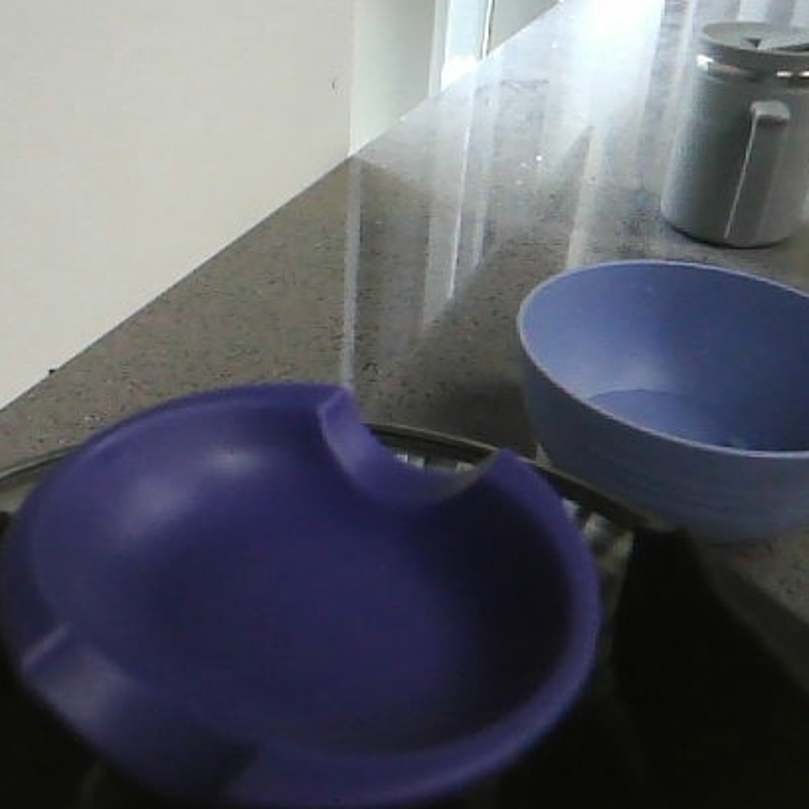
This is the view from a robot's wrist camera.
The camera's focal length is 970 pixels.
- distance from camera to the dark-blue dish near (289, 596)? No need to be exact. Reply in plain English.
- Estimated at 11 cm.
